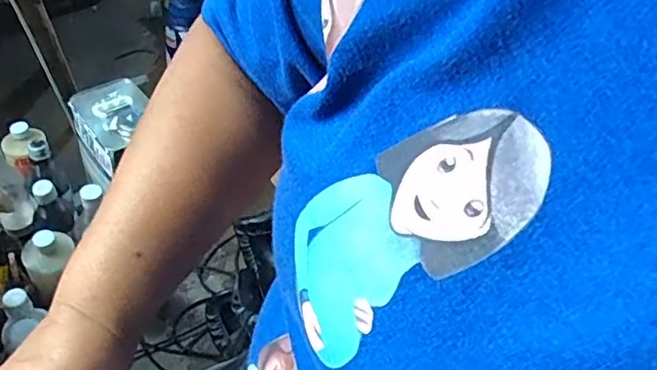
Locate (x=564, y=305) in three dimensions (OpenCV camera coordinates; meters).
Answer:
(0.052, 0.028, 0.148)

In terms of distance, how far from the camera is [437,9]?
0.615 ft

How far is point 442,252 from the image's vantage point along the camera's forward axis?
165 mm

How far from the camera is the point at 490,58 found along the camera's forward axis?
0.578 feet

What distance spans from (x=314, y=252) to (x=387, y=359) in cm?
4.2

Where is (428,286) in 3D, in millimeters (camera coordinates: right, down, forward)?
(25, 27, 164)

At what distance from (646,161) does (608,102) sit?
0.017 metres

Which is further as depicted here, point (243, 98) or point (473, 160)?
point (243, 98)

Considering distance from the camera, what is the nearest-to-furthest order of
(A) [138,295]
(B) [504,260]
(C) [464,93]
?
(B) [504,260], (C) [464,93], (A) [138,295]

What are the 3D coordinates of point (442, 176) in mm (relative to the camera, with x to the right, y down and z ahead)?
(30, -2, 173)

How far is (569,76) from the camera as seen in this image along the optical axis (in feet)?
0.544

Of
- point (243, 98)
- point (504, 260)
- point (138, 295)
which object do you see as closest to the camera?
point (504, 260)

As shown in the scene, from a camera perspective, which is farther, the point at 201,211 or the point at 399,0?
the point at 201,211

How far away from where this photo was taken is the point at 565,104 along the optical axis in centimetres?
16.5

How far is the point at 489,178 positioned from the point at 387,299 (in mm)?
42

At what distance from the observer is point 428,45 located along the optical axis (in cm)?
18.8

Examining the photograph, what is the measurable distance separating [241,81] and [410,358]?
0.675 ft

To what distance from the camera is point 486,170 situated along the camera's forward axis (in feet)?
0.554

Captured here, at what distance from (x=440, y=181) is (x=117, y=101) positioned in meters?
0.780

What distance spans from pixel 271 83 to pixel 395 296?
17.4 centimetres

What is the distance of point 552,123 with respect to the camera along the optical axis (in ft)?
0.543

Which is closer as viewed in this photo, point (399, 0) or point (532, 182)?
point (532, 182)

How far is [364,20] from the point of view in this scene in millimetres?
194
